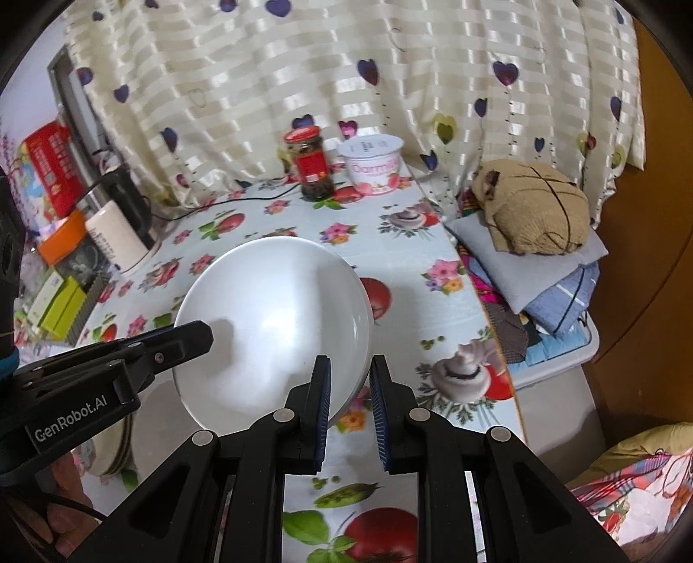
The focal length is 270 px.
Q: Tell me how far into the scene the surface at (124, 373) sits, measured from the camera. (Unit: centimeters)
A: About 6.8cm.
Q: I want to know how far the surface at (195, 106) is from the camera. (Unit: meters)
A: About 0.372m.
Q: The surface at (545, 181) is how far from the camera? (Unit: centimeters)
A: About 42.7cm.
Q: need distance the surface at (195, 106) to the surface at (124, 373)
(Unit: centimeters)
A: About 55.6cm.
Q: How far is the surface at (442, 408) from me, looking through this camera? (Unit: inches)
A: About 8.2in.
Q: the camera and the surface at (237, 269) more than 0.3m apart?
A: No.
